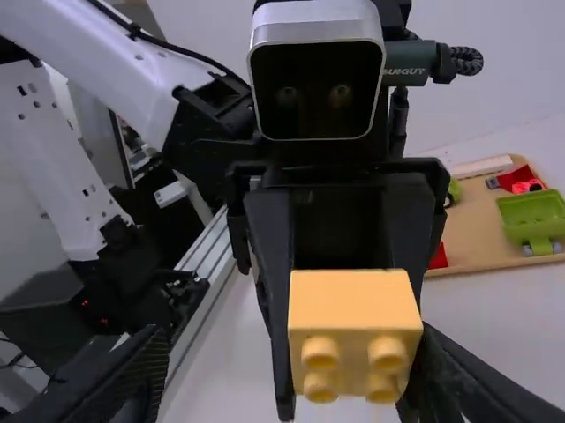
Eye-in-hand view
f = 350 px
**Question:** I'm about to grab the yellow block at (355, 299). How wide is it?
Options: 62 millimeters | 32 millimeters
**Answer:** 32 millimeters

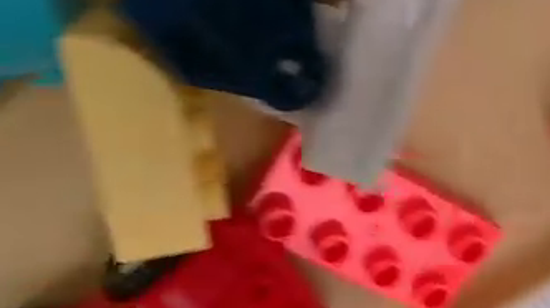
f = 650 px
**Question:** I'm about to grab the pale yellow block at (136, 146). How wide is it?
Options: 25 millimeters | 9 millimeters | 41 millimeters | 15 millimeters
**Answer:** 25 millimeters

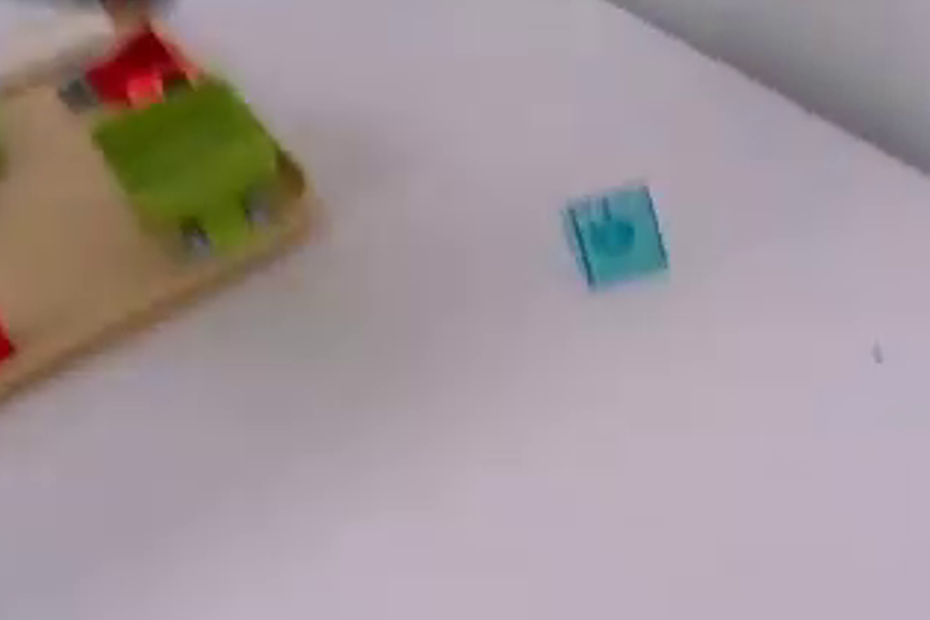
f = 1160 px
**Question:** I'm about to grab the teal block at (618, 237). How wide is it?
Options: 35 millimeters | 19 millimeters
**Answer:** 35 millimeters

